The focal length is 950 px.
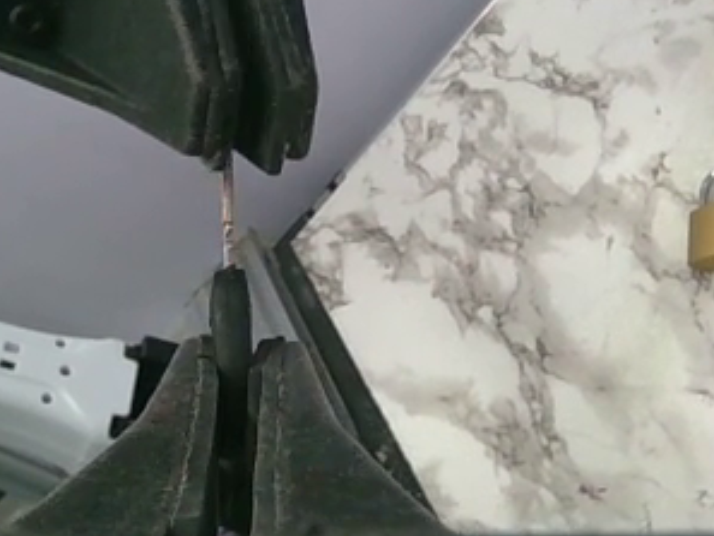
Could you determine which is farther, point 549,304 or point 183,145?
point 549,304

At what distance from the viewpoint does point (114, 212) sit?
76.8 cm

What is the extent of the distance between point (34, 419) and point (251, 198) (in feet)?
1.20

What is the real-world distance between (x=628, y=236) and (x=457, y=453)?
148mm

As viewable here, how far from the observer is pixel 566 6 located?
64.4 centimetres

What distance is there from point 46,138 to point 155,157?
87 millimetres

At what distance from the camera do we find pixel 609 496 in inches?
17.44

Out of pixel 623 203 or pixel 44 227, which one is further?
pixel 44 227

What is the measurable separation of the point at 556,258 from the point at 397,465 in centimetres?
14.9

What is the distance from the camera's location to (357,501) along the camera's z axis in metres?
0.08

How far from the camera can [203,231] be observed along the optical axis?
2.637ft

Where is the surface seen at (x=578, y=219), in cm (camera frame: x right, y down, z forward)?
(12.4, -2.7, 54.1)

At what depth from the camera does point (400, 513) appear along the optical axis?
0.261 feet

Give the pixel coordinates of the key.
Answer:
(229, 231)

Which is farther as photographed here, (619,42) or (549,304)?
(619,42)

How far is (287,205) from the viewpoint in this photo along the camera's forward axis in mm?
811

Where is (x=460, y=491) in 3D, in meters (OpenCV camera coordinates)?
(0.054, 0.118, 0.509)

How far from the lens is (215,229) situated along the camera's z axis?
80.6 centimetres
